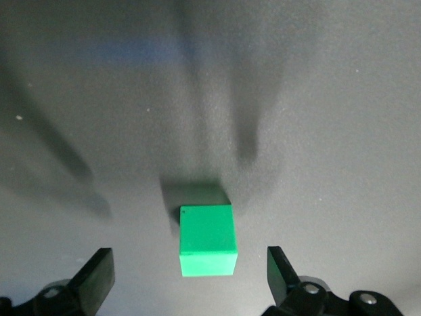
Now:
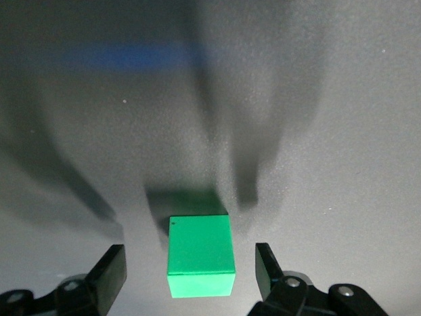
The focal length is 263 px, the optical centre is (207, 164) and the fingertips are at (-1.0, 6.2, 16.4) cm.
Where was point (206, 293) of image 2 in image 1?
[212, 272]
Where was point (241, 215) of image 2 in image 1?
[242, 205]
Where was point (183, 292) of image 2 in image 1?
[192, 271]
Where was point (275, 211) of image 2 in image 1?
[271, 201]
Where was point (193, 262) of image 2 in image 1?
[201, 244]
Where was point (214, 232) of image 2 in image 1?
[219, 219]
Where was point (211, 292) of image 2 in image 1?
[216, 271]
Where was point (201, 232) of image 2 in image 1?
[208, 219]
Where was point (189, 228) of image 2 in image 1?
[197, 216]
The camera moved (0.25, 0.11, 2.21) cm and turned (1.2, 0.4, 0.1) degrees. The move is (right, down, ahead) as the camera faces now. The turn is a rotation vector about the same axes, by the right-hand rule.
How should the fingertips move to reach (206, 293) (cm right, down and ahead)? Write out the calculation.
Same point in image 1: (212, 272)
Lens distortion: small
Corrected for the turn = (212, 272) rotated by (-1.2, -0.4, -0.1) degrees = (210, 278)
Disparity in y = 278 − 293 = -15 px
Pixels from centre = 278 − 164 = 114 px
Depth = (focal length × move down − pixels from centre × move ahead) ÷ disparity = (263 × 0.11 − 114 × 2.21) ÷ (-15) = (28.93 − 251.94) ÷ (-15) = -223.01 ÷ (-15) = 14.9 cm
Right of the camera = (x − centre x) × depth ÷ focal length = (206 − 207) × 14.9 ÷ 263 = -0.1 cm
Down from the camera = (y − centre y) × depth ÷ focal length = (293 − 164) × 14.9 ÷ 263 = 7.3 cm
Offset = (right, down, depth) − fingertips = (-0.1, 7.3, 14.9) − (-1.0, 6.2, 16.4) = (0.9, 1.1, -1.5) cm
Is that point where the fingertips would close? yes
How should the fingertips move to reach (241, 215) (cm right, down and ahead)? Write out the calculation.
Same point in image 1: (242, 205)
Lens distortion: small
Corrected for the turn = (242, 205) rotated by (-1.2, -0.4, -0.1) degrees = (240, 211)
Disparity in y = 211 − 215 = -4 px, too small to triangulate
Depth ≈ 15.3 cm
Right of the camera = (x − centre x) × depth ÷ focal length = (241 − 207) × 15.3 ÷ 263 = 2.0 cm
Down from the camera = (y − centre y) × depth ÷ focal length = (215 − 164) × 15.3 ÷ 263 = 3.0 cm
Offset = (right, down, depth) − fingertips = (2.0, 3.0, 15.3) − (-1.0, 6.2, 16.4) = (3.0, -3.2, -1.1) cm
Is that point where the fingertips would close? no
